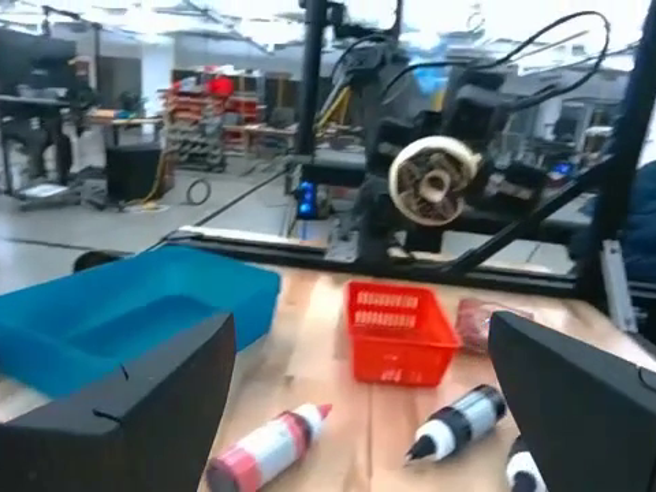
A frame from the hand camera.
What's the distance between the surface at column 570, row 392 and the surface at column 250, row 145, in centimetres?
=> Roughly 541.8cm.
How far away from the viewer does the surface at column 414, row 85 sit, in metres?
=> It's roughly 0.639m from the lens.
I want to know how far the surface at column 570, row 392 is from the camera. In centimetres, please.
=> Roughly 7.8cm from the viewpoint.
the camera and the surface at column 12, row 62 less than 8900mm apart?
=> yes
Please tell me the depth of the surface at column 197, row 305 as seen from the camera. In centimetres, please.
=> 58.9cm or so.
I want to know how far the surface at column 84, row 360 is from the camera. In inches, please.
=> Around 13.1in.
